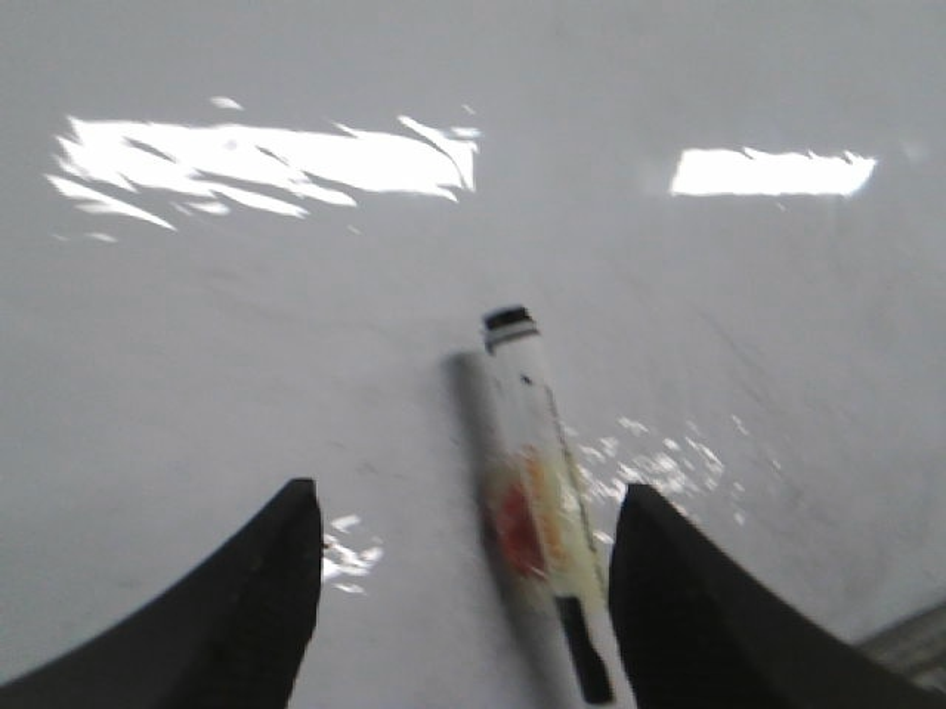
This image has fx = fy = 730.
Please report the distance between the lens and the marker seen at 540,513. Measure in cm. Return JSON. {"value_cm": 19.4}
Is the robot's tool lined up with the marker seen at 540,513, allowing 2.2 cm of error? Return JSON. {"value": false}
